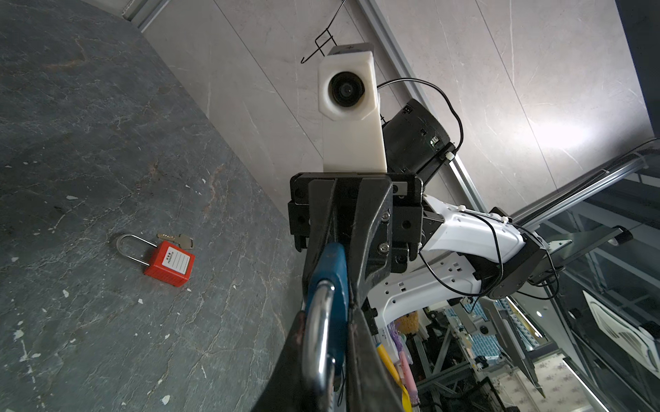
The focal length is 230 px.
In the gripper's forward direction, the gap from the tips to the white label @ <175, 261> measures 0.17 m.
To reach the white label @ <175, 261>, the hand has to go left.
Right now, the silver key @ <184, 241> is 0.34 m from the gripper tips.
